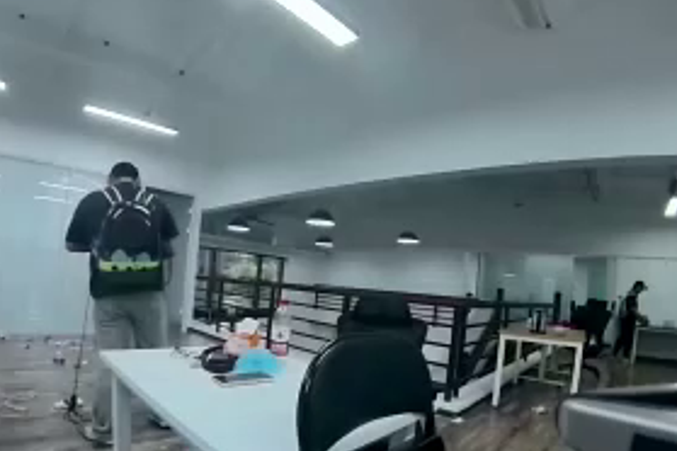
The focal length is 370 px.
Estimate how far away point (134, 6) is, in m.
3.250
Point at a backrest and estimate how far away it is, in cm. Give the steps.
Position in the image: (365, 377)
Edges: (351, 332), (366, 421)
Size in pixels = √((366 - 351)² + (421 - 332)²) = 90 px
Physical size ≈ 19.2 cm
Depth = focal length × physical size / size in pixels = 370 × 19.2 / 90 = 78.9 cm
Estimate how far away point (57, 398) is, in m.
2.458
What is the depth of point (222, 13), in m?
3.415
